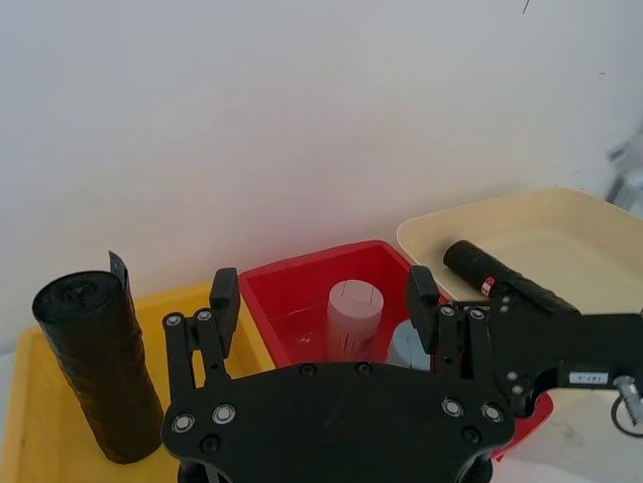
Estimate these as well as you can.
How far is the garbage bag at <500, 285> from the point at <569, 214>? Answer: 8.8 in
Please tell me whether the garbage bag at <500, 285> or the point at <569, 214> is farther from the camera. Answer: the point at <569, 214>
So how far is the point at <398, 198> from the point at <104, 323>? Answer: 14.4 in
